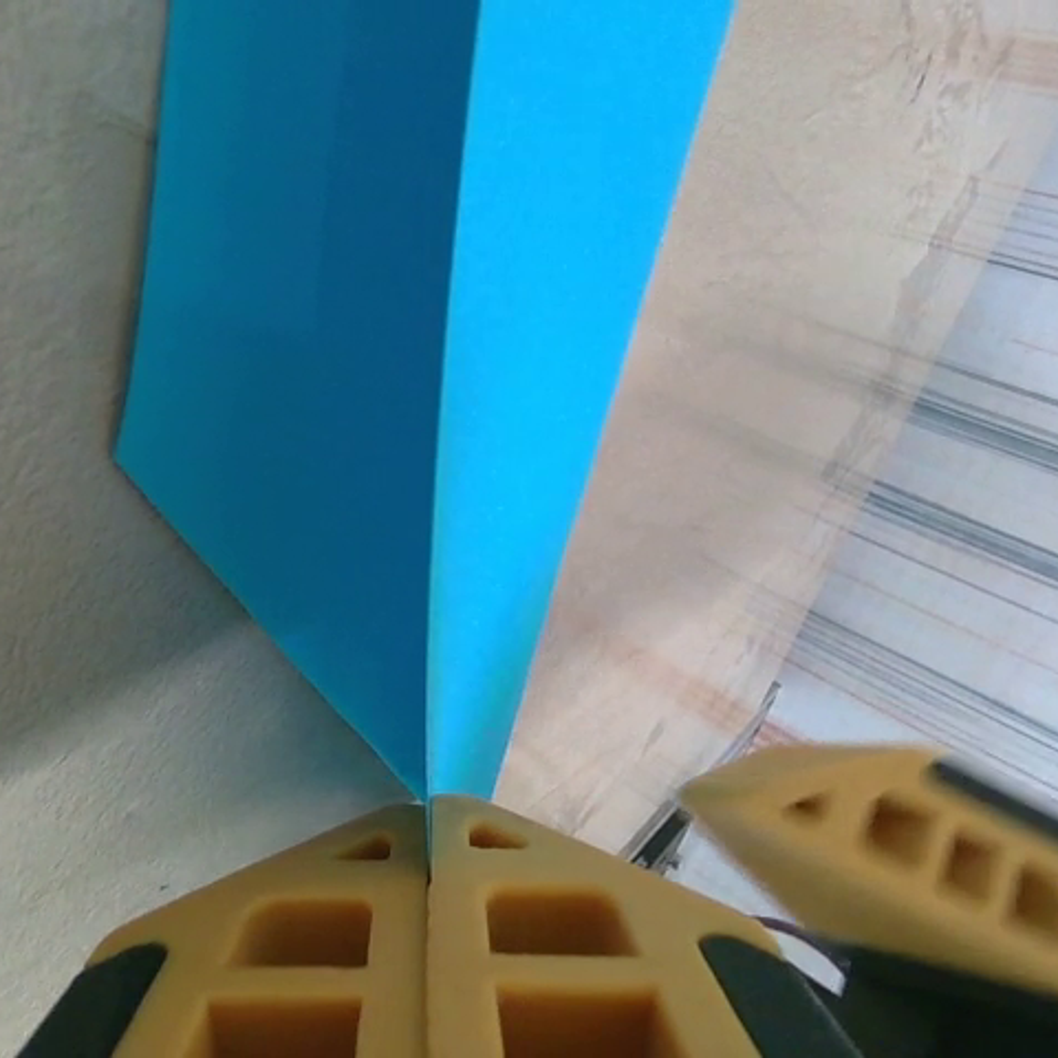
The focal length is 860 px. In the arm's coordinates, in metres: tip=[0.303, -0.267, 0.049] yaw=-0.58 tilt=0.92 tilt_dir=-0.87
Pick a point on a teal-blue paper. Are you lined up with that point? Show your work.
Teal-blue paper: at (413, 197)
Going straight down, the gripper lands at: (217, 686)
Offset right in the image ~ 0.009 m
Offset up in the image ~ 0.065 m
Image right, in the arm's axes = (cos(yaw), sin(yaw)) = (cos(-0.58), sin(-0.58)) = (0.836, -0.548)
Image up, in the arm's axes = (-sin(yaw), cos(yaw)) = (0.548, 0.836)
Move = offset right * image right + offset up * image up = 0.009 * (0.836, -0.548) + 0.065 * (0.548, 0.836) = (0.043, 0.049) m
New position = tip + move = (0.303, -0.267) + (0.043, 0.049) = (0.346, -0.218) m
Distance to move = sqrt(0.043**2 + 0.049**2) = 0.065 m
Lined up (within 0.02 m)? 0.065 >= 0.02, so no
